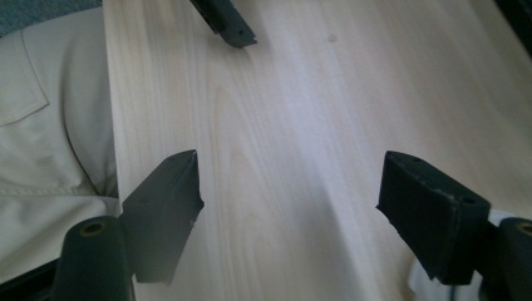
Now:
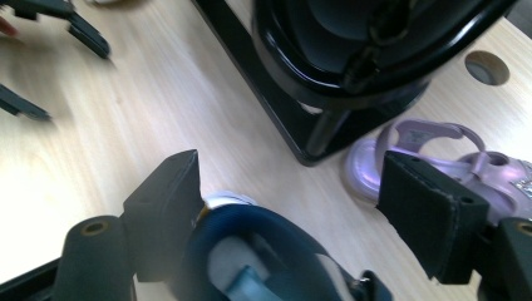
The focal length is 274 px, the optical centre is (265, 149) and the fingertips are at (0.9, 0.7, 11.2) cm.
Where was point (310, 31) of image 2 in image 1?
out of view
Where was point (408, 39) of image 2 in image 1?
out of view
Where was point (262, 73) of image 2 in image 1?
out of view
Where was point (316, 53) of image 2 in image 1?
out of view
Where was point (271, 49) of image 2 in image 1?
out of view
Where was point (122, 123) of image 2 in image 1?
[335, 70]
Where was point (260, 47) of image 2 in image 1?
out of view
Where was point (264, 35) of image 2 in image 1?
out of view
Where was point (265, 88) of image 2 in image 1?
out of view
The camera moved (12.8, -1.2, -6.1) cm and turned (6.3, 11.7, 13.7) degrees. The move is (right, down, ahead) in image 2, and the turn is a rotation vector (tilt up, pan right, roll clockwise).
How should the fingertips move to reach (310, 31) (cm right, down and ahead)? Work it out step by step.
Same point in image 1: out of view, so can't triangulate
Depth by eye ≈ 16.7 cm
Right of the camera = (x - centre x) * depth / focal length = (310 - 265) * 16.7 / 274 = 2.7 cm
Down from the camera = (y - centre y) * depth / focal length = (31 - 149) * 16.7 / 274 = -7.2 cm
Offset = (right, down, depth) - fingertips = (2.7, -7.2, 16.7) - (0.9, 0.7, 11.2) = (1.8, -7.9, 5.5) cm
If I closed now, would that point be between the fingertips? no
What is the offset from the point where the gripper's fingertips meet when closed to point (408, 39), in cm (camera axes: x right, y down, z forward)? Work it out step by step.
Same point in image 1: out of view, so can't triangulate
Depth by eye ≈ 14.4 cm
Right of the camera = (x - centre x) * depth / focal length = (408 - 265) * 14.4 / 274 = 7.5 cm
Down from the camera = (y - centre y) * depth / focal length = (39 - 149) * 14.4 / 274 = -5.8 cm
Offset = (right, down, depth) - fingertips = (7.5, -5.8, 14.4) - (0.9, 0.7, 11.2) = (6.6, -6.5, 3.2) cm
If I closed now, would that point be between the fingertips? no
